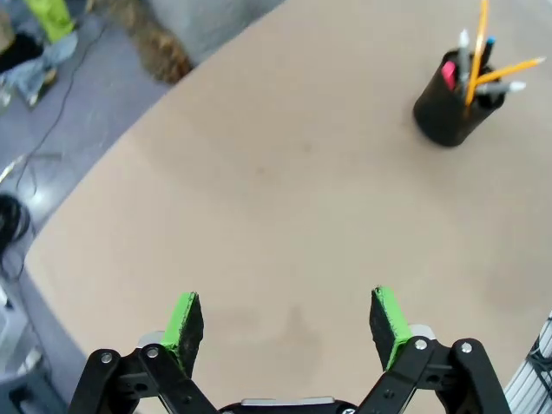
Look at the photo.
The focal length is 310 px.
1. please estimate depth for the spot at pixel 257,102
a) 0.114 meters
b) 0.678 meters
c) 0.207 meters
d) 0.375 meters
d
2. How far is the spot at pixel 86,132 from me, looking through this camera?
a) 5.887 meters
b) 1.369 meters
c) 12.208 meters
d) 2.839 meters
b
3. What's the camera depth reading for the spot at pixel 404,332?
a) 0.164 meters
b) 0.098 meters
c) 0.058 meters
b
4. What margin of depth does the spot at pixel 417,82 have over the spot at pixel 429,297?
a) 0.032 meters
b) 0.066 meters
b
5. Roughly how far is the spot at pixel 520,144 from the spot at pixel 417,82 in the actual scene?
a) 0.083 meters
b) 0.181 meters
b
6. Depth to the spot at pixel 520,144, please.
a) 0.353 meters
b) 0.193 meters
a
